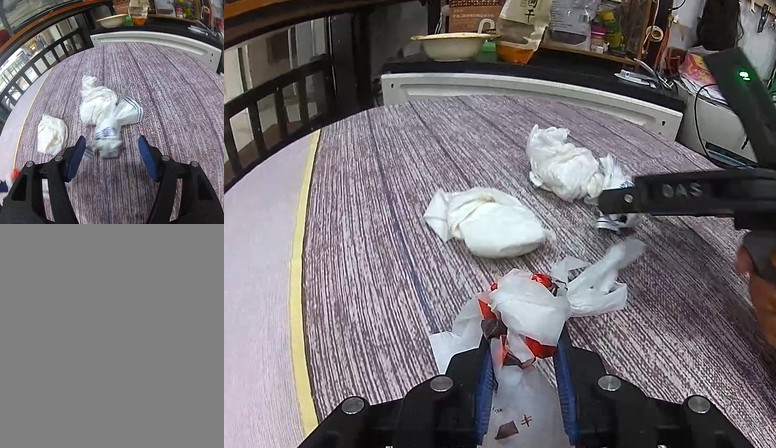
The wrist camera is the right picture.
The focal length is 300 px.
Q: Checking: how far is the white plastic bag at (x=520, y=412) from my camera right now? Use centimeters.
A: The camera sees the white plastic bag at (x=520, y=412) at a depth of 10.0 cm.
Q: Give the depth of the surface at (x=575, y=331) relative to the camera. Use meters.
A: The range from the camera to the surface at (x=575, y=331) is 0.162 m.
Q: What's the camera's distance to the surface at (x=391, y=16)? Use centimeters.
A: In this image, the depth of the surface at (x=391, y=16) is roughly 95.7 cm.
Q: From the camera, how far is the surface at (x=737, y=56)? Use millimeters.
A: The camera is separated from the surface at (x=737, y=56) by 106 mm.
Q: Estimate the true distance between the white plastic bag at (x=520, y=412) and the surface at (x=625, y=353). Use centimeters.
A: Taking depth into account, the white plastic bag at (x=520, y=412) and the surface at (x=625, y=353) are 8.2 cm apart.
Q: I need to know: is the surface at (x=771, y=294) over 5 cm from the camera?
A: Yes.
